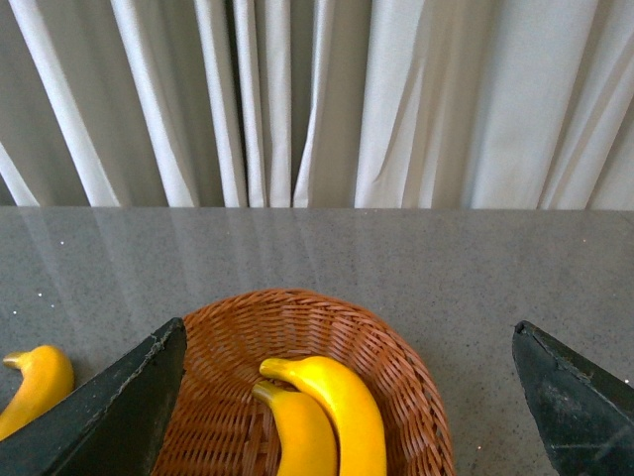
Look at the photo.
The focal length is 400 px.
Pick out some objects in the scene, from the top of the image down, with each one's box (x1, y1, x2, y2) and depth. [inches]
white curtain: [0, 0, 634, 209], 20.7 in
brown wicker basket: [153, 290, 455, 476], 12.4 in
yellow banana: [0, 345, 74, 441], 13.2 in
yellow banana: [260, 356, 386, 476], 11.2 in
yellow banana: [252, 382, 337, 476], 10.5 in

